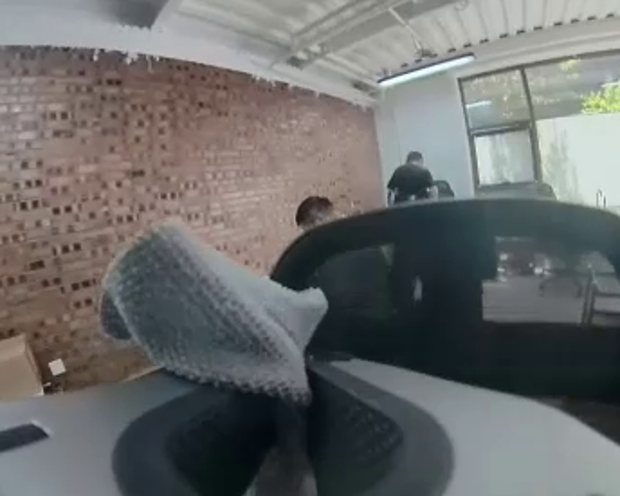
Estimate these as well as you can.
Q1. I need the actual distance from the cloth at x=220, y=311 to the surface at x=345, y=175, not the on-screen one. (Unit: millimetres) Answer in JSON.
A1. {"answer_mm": 3372}

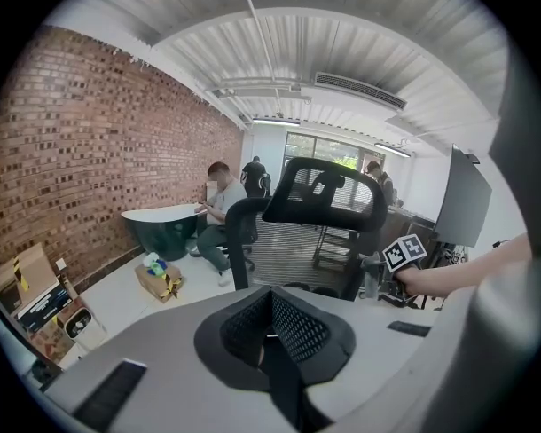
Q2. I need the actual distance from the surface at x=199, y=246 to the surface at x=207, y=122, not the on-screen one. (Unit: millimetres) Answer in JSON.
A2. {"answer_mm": 2244}

